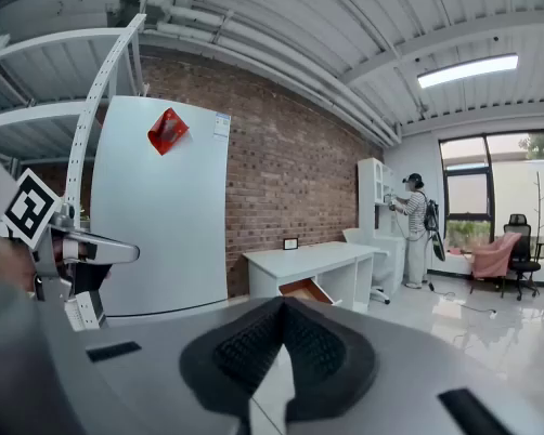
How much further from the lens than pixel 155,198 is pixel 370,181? 1.52 m.
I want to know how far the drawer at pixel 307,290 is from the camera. 1.12 m.
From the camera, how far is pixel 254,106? 1.40 m.
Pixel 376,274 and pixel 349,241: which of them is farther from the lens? Pixel 349,241.
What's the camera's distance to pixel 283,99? 1.58 m.
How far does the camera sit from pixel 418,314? 1.24 m.
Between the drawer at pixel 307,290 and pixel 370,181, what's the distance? 1.82 m.
